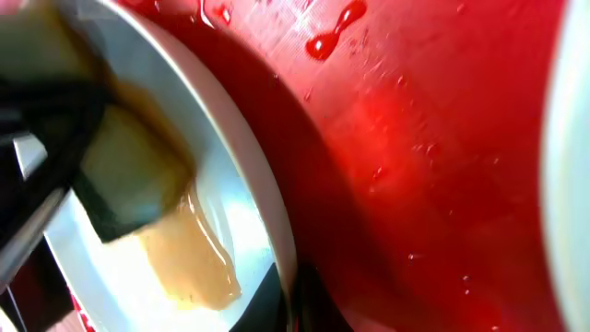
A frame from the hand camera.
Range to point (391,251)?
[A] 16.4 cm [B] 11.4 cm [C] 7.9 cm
C
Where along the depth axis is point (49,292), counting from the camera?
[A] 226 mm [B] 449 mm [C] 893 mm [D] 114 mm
A
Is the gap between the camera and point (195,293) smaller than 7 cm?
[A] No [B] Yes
A
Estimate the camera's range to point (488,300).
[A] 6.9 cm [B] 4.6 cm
A
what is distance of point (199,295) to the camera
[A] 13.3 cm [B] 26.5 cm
A
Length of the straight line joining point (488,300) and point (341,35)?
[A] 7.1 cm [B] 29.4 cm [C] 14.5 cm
A
